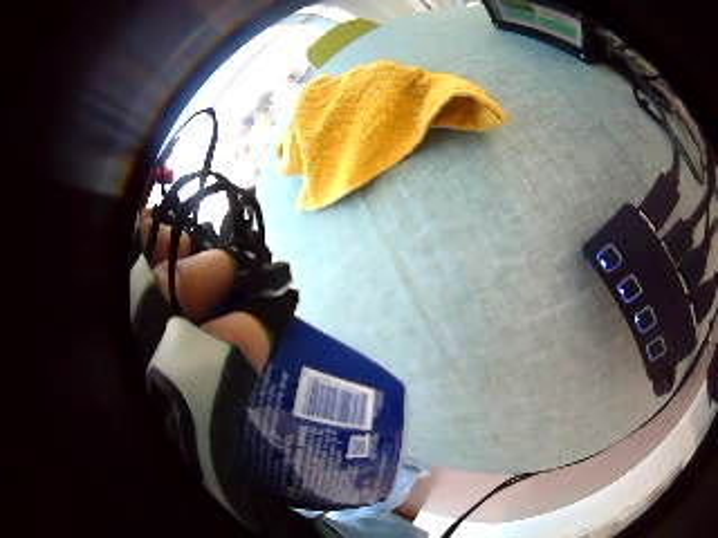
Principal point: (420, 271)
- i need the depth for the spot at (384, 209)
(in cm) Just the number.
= 13.5
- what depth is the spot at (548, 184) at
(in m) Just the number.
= 0.077
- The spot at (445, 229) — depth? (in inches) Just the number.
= 4.4
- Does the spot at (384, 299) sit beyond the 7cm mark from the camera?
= yes
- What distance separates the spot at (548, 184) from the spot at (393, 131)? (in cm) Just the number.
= 9.9
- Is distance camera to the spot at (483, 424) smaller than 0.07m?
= no
